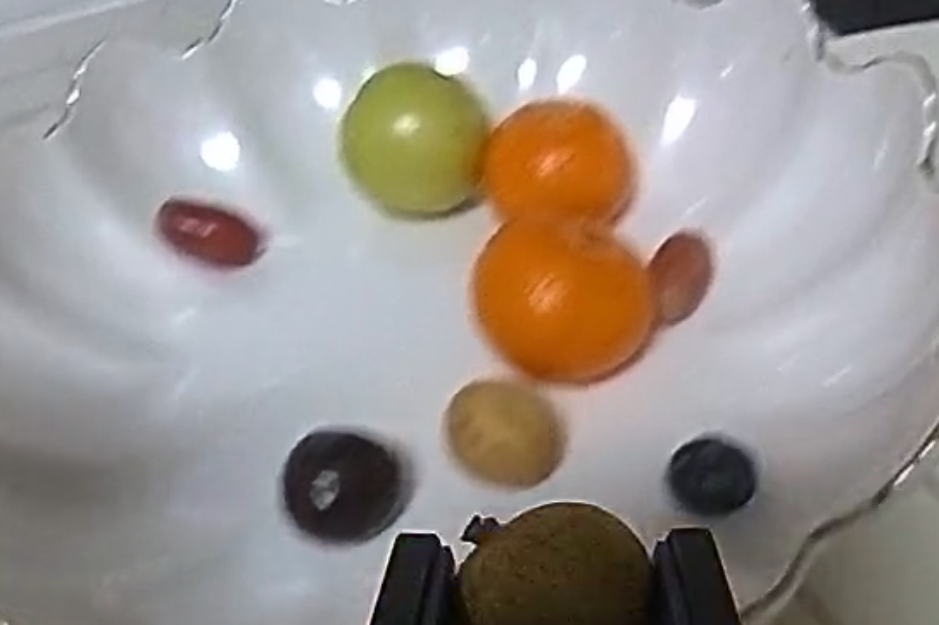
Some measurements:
[request] Say how far the white scalloped bowl at column 97, row 423 is from the green fruit at column 413, row 128. I need it in centimeters. Digits only.
[reply] 12.9
[request] Need depth of the green fruit at column 413, row 128 from the camera. I need it in centimeters. Digits only.
[reply] 32.3
[request] check: width of the green fruit at column 413, row 128 < 3.1 cm? Return a boolean.
[reply] false
